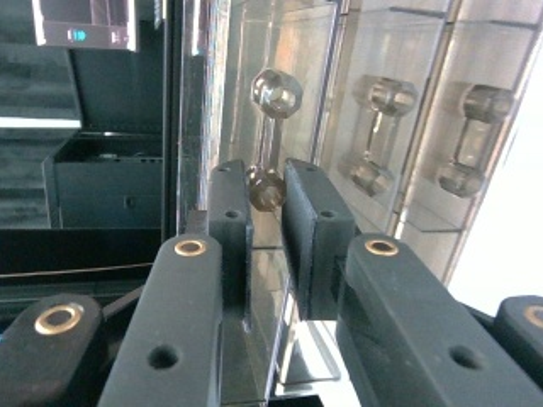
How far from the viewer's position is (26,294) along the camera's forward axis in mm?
1017

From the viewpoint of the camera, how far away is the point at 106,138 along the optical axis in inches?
59.26

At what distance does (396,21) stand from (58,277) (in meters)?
1.174

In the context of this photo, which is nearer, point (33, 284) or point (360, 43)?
point (360, 43)

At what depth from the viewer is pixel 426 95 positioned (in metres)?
0.115

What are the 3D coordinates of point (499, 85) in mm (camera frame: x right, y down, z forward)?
(74, -38, 127)

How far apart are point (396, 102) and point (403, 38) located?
0.065 feet

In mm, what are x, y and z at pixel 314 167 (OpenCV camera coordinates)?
(12, -10, 103)

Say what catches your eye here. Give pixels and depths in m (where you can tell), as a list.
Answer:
- smoky box [423, 128]: 0.124 m
- clear dumbbell-shaped handle [268, 139]

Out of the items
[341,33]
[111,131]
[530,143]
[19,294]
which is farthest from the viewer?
[111,131]

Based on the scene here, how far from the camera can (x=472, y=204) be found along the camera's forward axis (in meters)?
0.144

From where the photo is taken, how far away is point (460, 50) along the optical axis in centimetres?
11.8

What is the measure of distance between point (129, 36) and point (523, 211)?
1.428 meters

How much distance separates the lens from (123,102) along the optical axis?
1472mm

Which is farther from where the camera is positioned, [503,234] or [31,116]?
[31,116]

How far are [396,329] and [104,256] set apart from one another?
3.708ft

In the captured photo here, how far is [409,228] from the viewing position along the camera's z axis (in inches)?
5.23

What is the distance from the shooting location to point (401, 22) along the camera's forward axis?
0.110 metres
